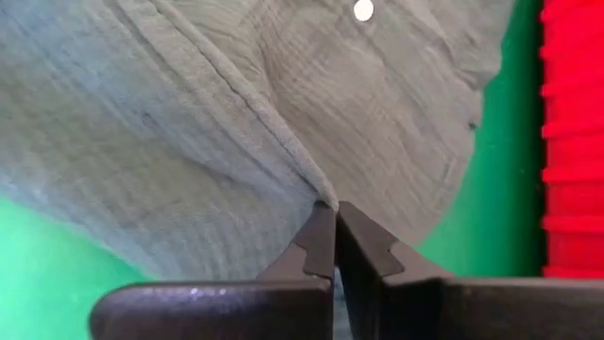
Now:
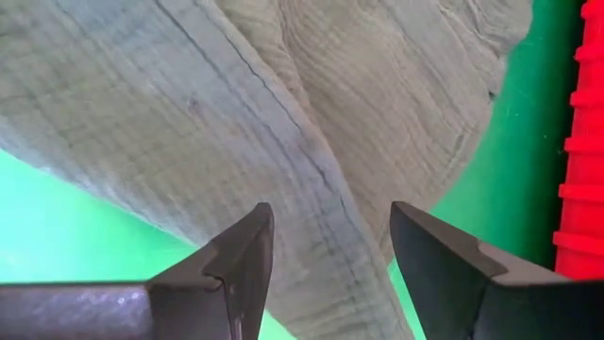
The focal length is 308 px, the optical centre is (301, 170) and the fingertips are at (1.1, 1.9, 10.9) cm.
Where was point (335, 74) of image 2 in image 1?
[320, 98]
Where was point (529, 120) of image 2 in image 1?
[506, 154]
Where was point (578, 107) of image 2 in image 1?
[551, 138]
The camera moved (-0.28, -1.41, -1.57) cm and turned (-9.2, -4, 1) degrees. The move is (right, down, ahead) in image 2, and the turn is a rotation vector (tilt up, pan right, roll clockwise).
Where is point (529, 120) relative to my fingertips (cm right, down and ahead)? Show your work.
Match in image 1: (506, 154)
Lens distortion: small
Without the rotation = (506, 154) rotated by (9.2, 4, -1) degrees = (543, 97)
Parallax in y = 97 - 120 = -23 px
Pixels from centre = 97 - 170 = -73 px
Depth = (focal length × move down - pixels from centre × move ahead) / parallax = (308 × (-1.41) - (-73) × (-1.57)) / (-23) = (-434.28 - 114.61) / (-23) = -548.89 / (-23) = 23.9 cm
Right of the camera ≈ 18.0 cm
Down from the camera ≈ -4.0 cm
From the fingertips = (right, down, depth) - fingertips = (18.0, -4.0, 23.9) - (1.1, 1.9, 10.9) = (16.9, -5.9, 13.0) cm
Between the fingers? no
